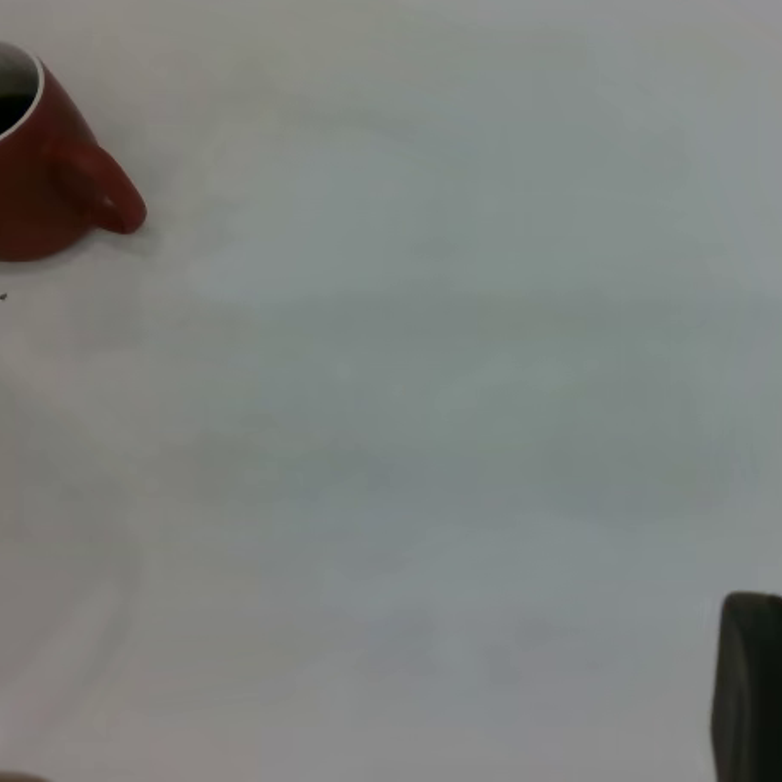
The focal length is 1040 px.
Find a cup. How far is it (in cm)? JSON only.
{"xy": [7, 182], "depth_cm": 52.7}
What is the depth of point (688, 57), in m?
0.65
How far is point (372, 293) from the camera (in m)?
0.57
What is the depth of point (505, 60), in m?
0.65
